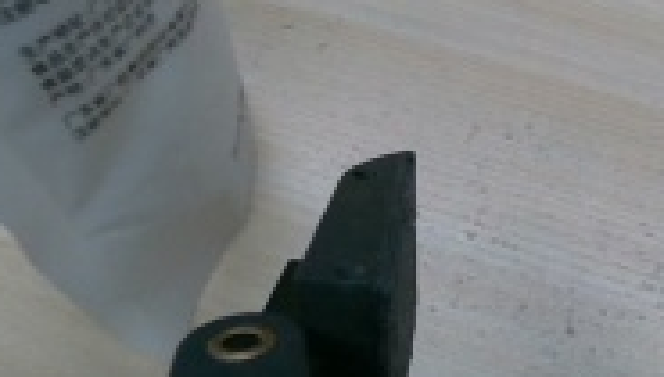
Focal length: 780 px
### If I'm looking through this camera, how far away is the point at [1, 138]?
10.9 centimeters.

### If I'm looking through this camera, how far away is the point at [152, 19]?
11.8 centimeters.

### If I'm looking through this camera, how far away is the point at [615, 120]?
17.1 centimeters.

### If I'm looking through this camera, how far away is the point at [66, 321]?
16.2 centimeters.

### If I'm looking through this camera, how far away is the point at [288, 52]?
19.4 centimeters.

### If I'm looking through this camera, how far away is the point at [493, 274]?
15.4 centimeters.

